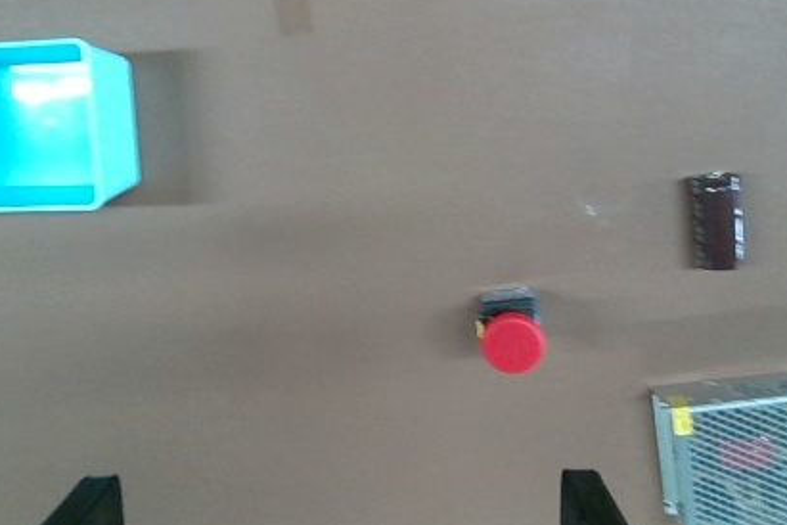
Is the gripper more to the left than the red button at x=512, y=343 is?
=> Yep
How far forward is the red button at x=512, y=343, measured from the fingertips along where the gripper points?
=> 28.5 centimeters
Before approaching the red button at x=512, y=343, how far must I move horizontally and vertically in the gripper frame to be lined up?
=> Right 8.2 centimeters, down 4.5 centimeters
